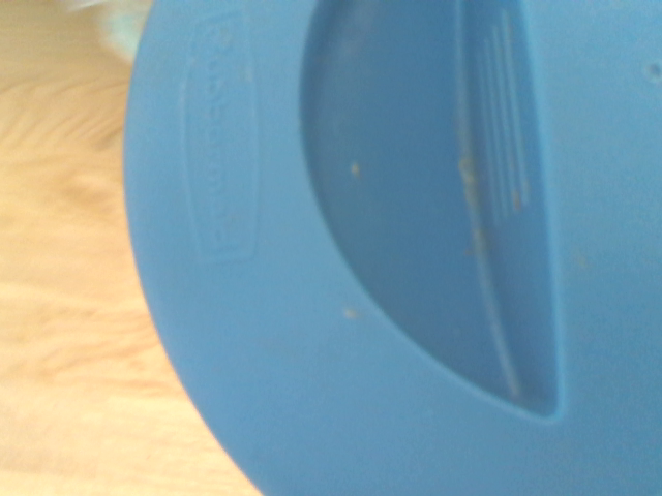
depth of point x=47, y=372 = 38 centimetres
depth of point x=80, y=163 = 40 centimetres
depth of point x=80, y=107 = 40 centimetres
